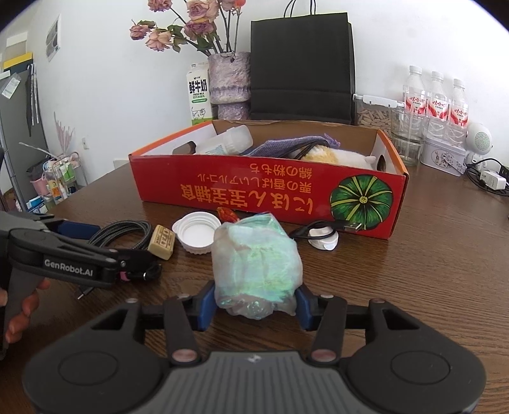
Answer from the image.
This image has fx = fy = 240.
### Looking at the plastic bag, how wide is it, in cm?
5

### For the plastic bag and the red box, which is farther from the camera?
red box

